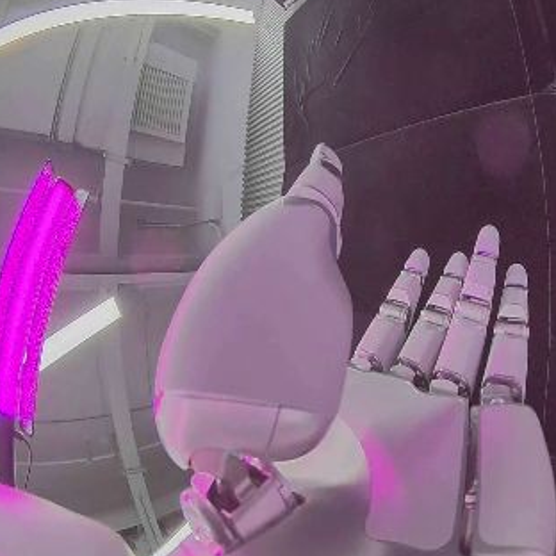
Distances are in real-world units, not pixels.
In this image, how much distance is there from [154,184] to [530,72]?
2385mm

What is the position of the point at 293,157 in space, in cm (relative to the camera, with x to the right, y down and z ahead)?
(5.9, -44.4, 107.0)

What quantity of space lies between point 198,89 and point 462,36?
7.262 ft

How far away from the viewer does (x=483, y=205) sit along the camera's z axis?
45.9cm

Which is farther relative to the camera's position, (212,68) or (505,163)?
(212,68)

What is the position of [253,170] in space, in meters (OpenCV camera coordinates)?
(-0.154, -0.497, 1.374)

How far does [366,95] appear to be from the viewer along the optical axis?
2.385 ft

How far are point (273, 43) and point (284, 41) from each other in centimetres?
13.4

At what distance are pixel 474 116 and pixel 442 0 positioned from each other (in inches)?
14.82

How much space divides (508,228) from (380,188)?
0.414 m

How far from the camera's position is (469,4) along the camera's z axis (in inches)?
14.58

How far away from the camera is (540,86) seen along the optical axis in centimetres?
27.3

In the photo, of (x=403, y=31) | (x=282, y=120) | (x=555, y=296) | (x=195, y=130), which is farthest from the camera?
(x=195, y=130)

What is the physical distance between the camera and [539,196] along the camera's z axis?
13.18 inches

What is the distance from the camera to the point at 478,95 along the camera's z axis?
1.381 feet

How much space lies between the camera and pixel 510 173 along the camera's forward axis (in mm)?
389

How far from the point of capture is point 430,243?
59.3cm

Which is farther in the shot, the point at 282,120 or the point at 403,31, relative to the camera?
the point at 282,120

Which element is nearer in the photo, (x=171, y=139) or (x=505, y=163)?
(x=505, y=163)

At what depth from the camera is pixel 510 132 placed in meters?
0.370

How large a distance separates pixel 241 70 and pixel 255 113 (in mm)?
442

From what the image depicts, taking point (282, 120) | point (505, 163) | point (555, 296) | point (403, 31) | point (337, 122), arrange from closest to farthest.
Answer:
point (555, 296) < point (505, 163) < point (403, 31) < point (337, 122) < point (282, 120)

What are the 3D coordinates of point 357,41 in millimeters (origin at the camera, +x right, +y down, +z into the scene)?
(276, -746, 731)
